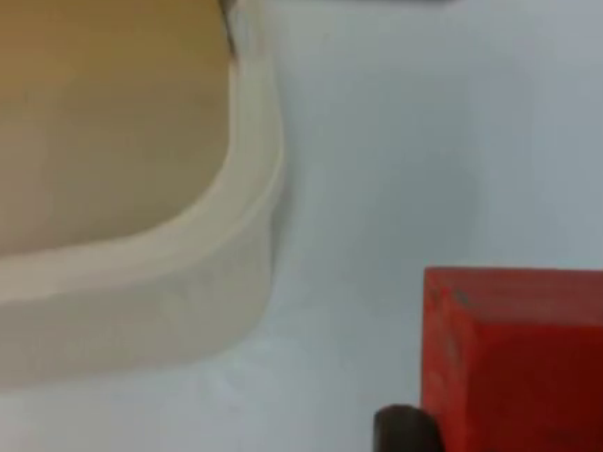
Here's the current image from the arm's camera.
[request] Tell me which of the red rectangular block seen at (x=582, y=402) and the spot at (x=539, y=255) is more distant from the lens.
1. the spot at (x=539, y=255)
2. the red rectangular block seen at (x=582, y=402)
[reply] 1
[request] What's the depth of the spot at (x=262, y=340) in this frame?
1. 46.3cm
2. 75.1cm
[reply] 1
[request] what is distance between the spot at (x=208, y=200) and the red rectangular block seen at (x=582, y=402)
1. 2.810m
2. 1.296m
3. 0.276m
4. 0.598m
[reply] 3
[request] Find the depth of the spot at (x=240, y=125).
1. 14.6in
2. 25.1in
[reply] 1
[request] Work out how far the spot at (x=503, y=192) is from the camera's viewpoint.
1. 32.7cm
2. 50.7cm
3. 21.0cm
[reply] 2
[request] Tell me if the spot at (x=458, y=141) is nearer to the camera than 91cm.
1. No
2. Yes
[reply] 2
